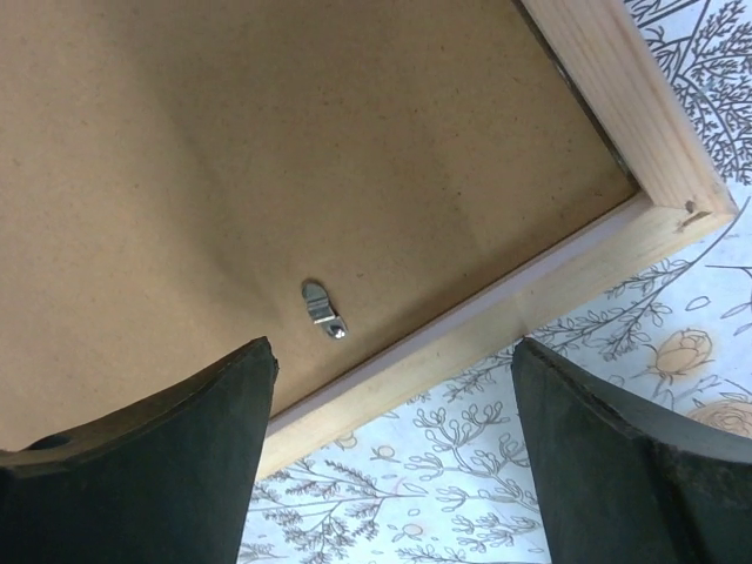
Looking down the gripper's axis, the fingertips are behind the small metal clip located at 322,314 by 1.9cm.
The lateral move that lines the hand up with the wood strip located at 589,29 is 4.6cm right.
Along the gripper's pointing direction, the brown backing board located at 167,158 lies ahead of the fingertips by 3.7cm.
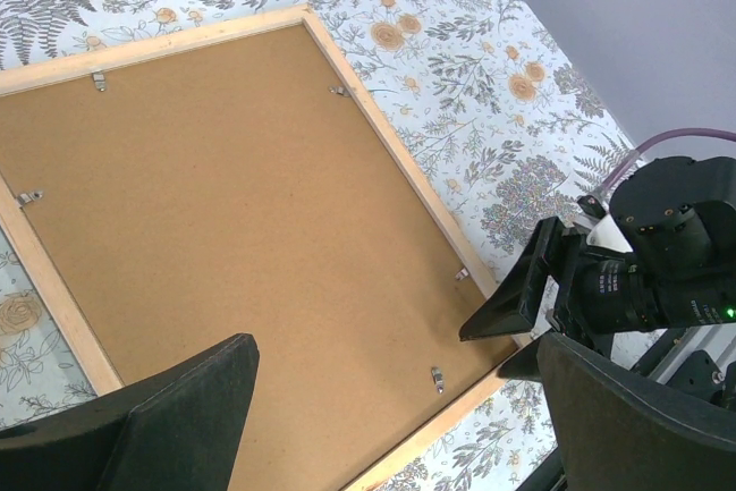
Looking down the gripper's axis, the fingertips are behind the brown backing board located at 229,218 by 23.1cm.
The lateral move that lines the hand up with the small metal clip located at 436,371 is 2.8cm right.
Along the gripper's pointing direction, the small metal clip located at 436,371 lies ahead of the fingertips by 13.8cm.
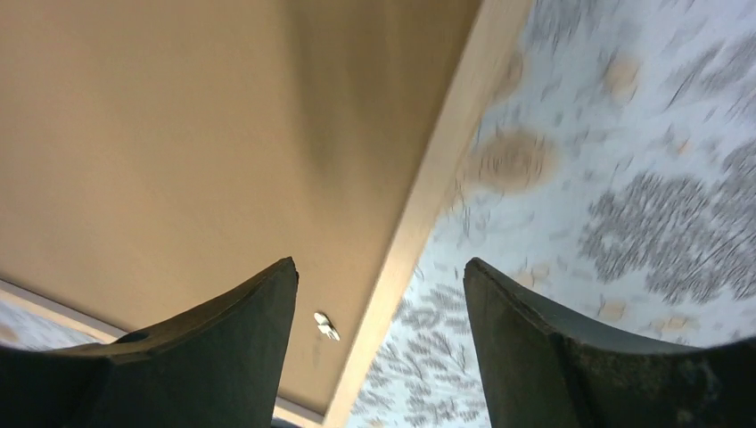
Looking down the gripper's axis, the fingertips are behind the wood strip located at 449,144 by 4.9cm.
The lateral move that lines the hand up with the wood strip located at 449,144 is 3.0cm right.
